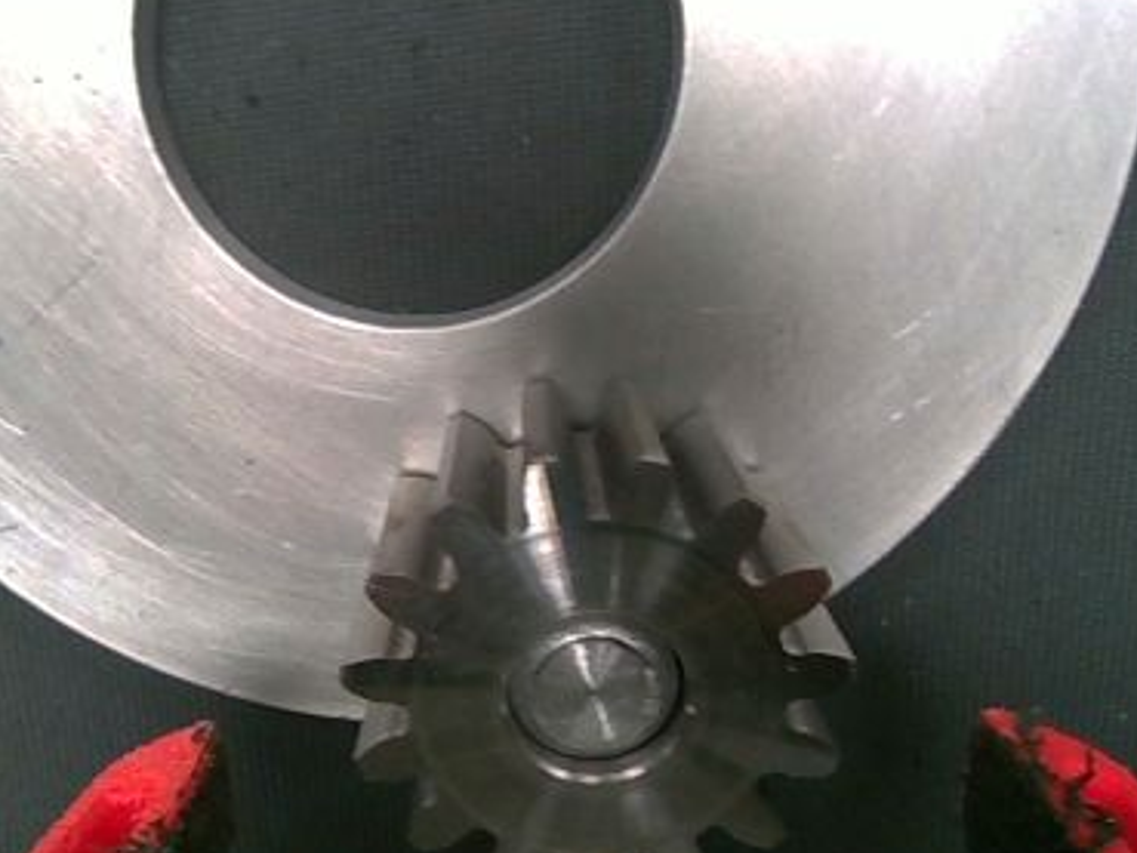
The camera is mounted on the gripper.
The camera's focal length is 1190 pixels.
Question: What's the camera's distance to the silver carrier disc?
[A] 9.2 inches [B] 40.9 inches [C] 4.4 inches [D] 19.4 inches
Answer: C

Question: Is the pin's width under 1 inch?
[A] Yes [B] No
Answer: A

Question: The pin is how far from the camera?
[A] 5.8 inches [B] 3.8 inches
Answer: B

